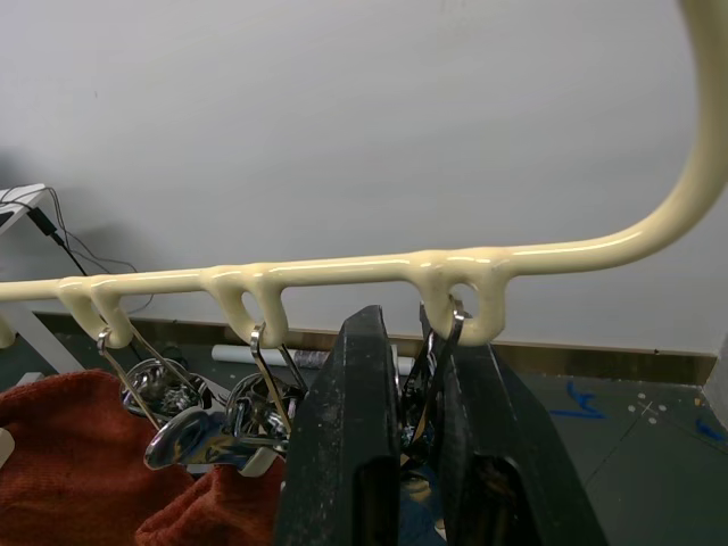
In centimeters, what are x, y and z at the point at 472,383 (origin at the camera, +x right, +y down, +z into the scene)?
(1.7, 1.8, 7.0)

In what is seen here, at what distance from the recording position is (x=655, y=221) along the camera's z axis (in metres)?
0.07

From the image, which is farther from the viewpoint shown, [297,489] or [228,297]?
[228,297]

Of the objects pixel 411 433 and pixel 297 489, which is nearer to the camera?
pixel 297 489

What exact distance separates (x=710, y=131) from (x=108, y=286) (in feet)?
0.37

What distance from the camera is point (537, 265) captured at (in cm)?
6.7

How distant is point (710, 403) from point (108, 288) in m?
1.17

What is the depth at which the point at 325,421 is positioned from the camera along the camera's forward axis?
0.06m

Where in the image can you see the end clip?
(425, 386)

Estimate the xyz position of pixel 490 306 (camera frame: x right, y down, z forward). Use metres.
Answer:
(0.020, 0.006, 0.071)

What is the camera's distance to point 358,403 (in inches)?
2.55

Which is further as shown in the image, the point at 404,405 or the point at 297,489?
the point at 404,405

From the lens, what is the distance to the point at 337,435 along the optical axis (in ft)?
0.20

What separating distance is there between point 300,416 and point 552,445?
0.04 meters

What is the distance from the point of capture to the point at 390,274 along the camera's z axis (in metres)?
0.08

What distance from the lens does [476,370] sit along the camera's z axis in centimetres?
7.3

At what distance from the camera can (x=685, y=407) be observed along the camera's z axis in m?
0.93

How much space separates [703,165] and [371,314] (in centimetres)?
5.9
